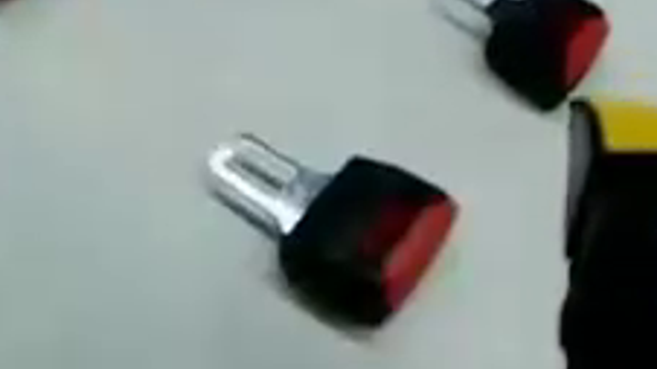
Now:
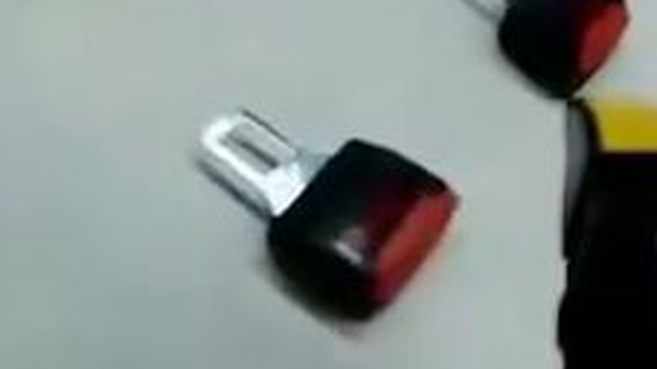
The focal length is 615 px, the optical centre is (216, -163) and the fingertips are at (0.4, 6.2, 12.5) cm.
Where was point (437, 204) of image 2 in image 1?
[439, 215]
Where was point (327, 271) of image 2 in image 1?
[337, 282]
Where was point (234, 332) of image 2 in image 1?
[242, 343]
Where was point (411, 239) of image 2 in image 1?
[416, 249]
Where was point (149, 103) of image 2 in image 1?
[148, 131]
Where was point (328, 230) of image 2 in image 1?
[337, 244]
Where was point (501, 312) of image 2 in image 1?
[501, 320]
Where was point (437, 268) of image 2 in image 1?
[440, 278]
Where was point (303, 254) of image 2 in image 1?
[314, 267]
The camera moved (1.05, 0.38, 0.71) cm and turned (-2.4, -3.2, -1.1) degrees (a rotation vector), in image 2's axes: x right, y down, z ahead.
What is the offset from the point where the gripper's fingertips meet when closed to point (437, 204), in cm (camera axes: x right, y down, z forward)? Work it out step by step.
In image 1: (439, 215)
Lens distortion: too large to triangulate
Depth: about 15.6 cm
Right of the camera: about 6.8 cm
Down from the camera: about 11.3 cm
From the fingertips = (right, down, depth) - fingertips = (6.8, 11.3, 15.6) - (0.4, 6.2, 12.5) = (6.4, 5.1, 3.1) cm
Between the fingers? no
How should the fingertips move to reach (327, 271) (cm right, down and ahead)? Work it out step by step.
In image 1: (337, 282)
Lens distortion: too large to triangulate
Depth: about 14.4 cm
Right of the camera: about 3.2 cm
Down from the camera: about 12.6 cm
From the fingertips = (right, down, depth) - fingertips = (3.2, 12.6, 14.4) - (0.4, 6.2, 12.5) = (2.8, 6.4, 1.9) cm
Between the fingers? no
